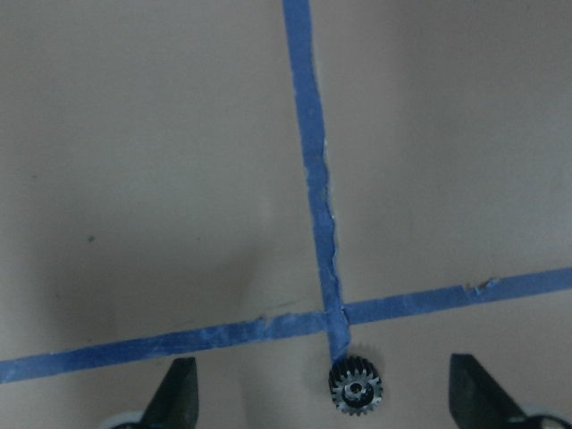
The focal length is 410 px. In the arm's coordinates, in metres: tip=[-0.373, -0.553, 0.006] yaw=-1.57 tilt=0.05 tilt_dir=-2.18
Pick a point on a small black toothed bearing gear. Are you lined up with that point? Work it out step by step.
Small black toothed bearing gear: pixel (356, 389)
Going straight down, the gripper lands at: (315, 343)
Offset right in the picture ~ 0.016 m
Offset up in the picture ~ -0.019 m
Picture right, in the arm's axes = (cos(yaw), sin(yaw)) = (cos(-1.57), sin(-1.57)) = (0.001, -1.000)
Picture up, in the arm's axes = (-sin(yaw), cos(yaw)) = (1.000, 0.001)
Move = offset right * picture right + offset up * picture up = 0.016 * (0.001, -1.000) + (-0.019) * (1.000, 0.001) = (-0.019, -0.016) m
New position = tip + move = (-0.373, -0.553) + (-0.019, -0.016) = (-0.392, -0.569) m
Distance to move = sqrt((-0.019)**2 + (-0.016)**2) = 0.025 m
Lined up (within 0.02 m)? 0.025 >= 0.02, so no
